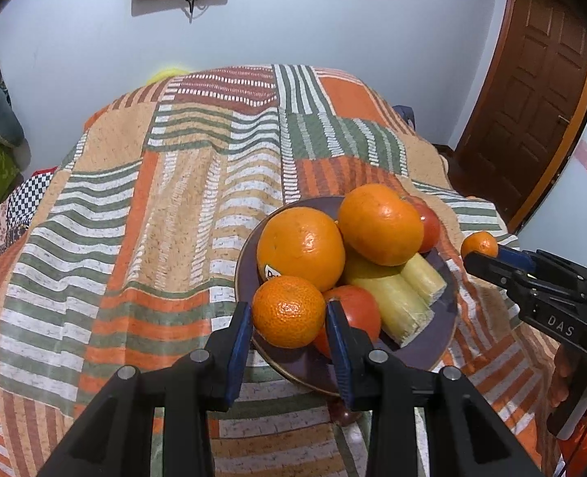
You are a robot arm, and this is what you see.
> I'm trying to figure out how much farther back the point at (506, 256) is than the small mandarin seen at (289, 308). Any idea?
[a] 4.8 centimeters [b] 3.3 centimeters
[a] 4.8 centimeters
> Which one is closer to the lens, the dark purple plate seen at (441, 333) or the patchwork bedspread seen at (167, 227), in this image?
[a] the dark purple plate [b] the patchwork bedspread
[a] the dark purple plate
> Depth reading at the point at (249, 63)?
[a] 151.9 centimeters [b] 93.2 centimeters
[b] 93.2 centimeters
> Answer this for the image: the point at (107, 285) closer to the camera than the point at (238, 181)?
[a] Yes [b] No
[a] Yes
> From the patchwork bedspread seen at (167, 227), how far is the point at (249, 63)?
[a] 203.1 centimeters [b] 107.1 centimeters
[b] 107.1 centimeters
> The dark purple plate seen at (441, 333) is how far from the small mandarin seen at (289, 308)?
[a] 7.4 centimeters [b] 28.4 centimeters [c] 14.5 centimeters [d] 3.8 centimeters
[c] 14.5 centimeters
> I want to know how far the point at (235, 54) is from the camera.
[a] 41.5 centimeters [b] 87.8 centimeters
[b] 87.8 centimeters
